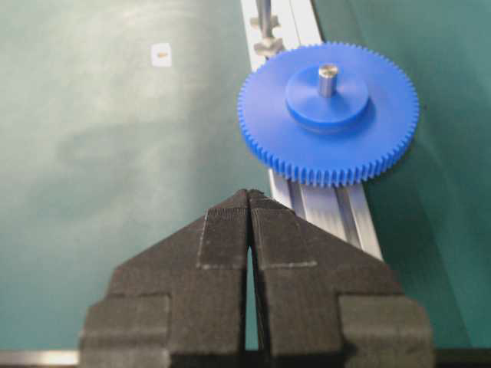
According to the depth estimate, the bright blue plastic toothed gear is 322 millimetres from the camera.
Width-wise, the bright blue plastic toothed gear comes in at 119 millimetres.
